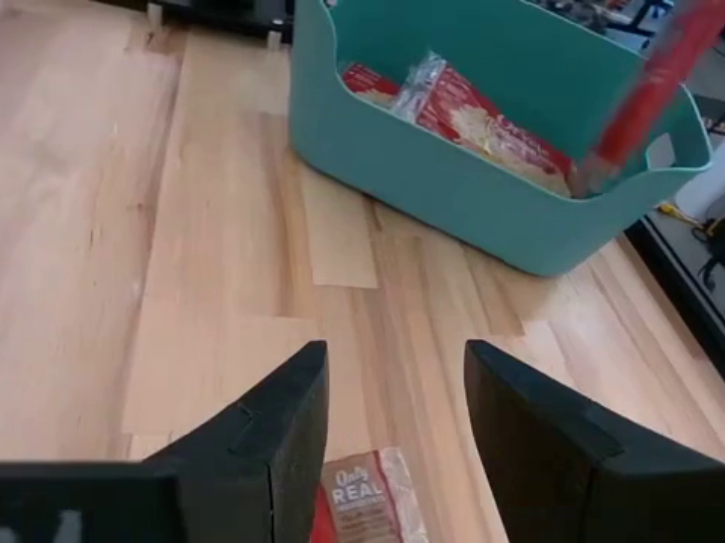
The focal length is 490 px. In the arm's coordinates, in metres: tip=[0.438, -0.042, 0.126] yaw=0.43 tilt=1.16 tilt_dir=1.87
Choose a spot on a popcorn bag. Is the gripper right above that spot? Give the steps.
Popcorn bag: pixel (367, 510)
Spot straight below the gripper: (289, 537)
Offset right in the picture ≈ 0.031 m
Offset up in the picture ≈ 0.012 m
Picture right, in the arm's axes = (cos(yaw), sin(yaw)) = (cos(0.43), sin(0.43)) = (0.909, 0.417)
Picture up, in the arm's axes = (-sin(yaw), cos(yaw)) = (-0.417, 0.909)
Move = offset right · picture right + offset up · picture up = 0.031 · (0.909, 0.417) + 0.012 · (-0.417, 0.909) = (0.023, 0.024) m
Target = tip + move = (0.438, -0.042) + (0.023, 0.024) = (0.461, -0.018) m
Length of the move = √(0.023² + 0.024²) = 0.033 m
Lined up (within 0.02 m)? 0.033 ≥ 0.02, so no
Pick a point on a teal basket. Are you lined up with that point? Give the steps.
Teal basket: pixel (552, 73)
Spot straight below the gripper: (289, 537)
Offset right in the picture ≈ 0.168 m
Offset up in the picture ≈ 0.344 m
Picture right, in the arm's axes = (cos(yaw), sin(yaw)) = (cos(0.43), sin(0.43)) = (0.909, 0.417)
Picture up, in the arm's axes = (-sin(yaw), cos(yaw)) = (-0.417, 0.909)
Move = offset right · picture right + offset up · picture up = 0.168 · (0.909, 0.417) + 0.344 · (-0.417, 0.909) = (0.009, 0.383) m
Target = tip + move = (0.438, -0.042) + (0.009, 0.383) = (0.447, 0.341) m
Length of the move = √(0.009² + 0.383²) = 0.383 m
Lined up (within 0.02 m)? 0.383 ≥ 0.02, so no
